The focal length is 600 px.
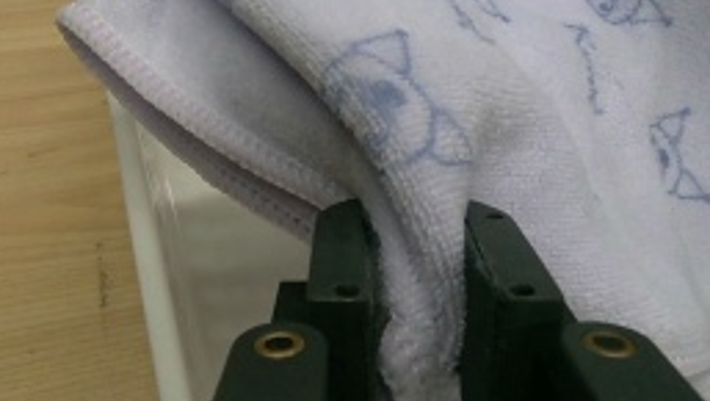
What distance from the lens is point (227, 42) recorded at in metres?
0.099

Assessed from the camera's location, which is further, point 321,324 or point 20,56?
point 20,56

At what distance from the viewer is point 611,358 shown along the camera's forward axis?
6.6 centimetres

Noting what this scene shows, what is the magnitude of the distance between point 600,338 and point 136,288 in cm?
18.4

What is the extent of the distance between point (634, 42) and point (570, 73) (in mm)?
24

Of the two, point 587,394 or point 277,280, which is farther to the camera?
point 277,280

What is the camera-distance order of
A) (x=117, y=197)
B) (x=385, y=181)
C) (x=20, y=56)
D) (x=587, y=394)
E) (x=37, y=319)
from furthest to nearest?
(x=20, y=56), (x=117, y=197), (x=37, y=319), (x=385, y=181), (x=587, y=394)

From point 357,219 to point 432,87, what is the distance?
24mm

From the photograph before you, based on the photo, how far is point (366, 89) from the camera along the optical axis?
9.0cm

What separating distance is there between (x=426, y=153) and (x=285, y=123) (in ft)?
0.079

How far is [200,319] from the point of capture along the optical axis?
0.695 ft

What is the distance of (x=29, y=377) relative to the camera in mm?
193

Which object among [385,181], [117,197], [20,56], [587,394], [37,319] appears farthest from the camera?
[20,56]

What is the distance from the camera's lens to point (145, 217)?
0.132 meters

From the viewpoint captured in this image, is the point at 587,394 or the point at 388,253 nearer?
the point at 587,394

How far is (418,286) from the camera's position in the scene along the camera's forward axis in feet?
0.302

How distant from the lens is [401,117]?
9.2cm

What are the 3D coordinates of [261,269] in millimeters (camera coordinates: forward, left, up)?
(228, 36, -27)

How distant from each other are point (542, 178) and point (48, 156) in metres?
0.214

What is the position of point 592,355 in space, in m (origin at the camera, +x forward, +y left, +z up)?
(0.067, -0.027, -0.017)

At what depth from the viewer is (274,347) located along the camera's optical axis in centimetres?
7.0

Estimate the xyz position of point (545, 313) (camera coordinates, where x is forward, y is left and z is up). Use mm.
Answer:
(75, -24, -14)

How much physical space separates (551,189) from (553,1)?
0.245 ft
